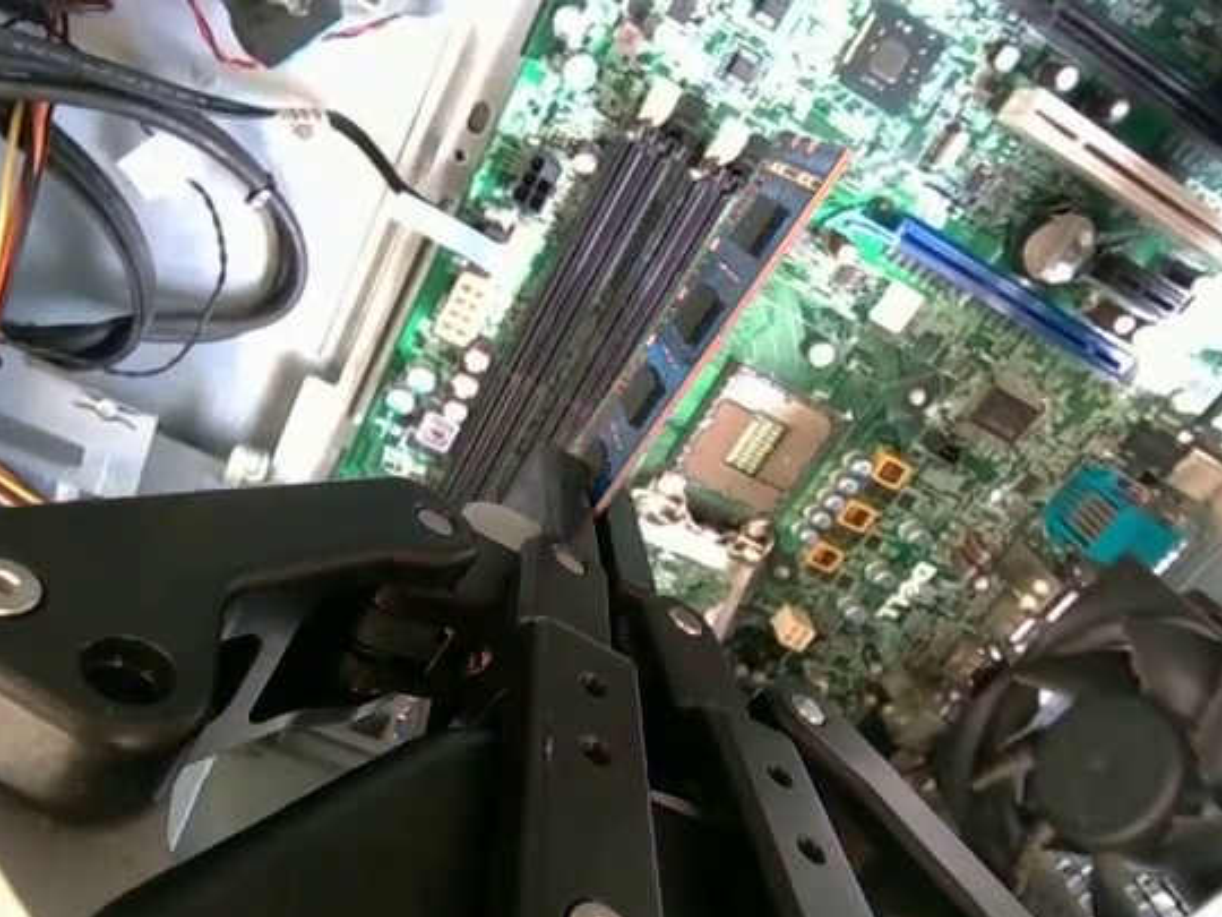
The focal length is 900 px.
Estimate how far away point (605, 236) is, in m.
0.257
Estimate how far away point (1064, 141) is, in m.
0.238
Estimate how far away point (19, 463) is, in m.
0.249
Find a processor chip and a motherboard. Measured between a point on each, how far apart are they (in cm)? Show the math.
Processor chip: pixel (999, 413), depth ≈ 29.0 cm
Motherboard: pixel (942, 417), depth ≈ 29.2 cm
Gap across the image ≈ 1.8 cm
Depth gap = 29.2 - 29.0 = 0.2 cm
Total distance = √(gap across the image² + depth gap²) = √(1.8² + 0.2²) = 1.8 cm
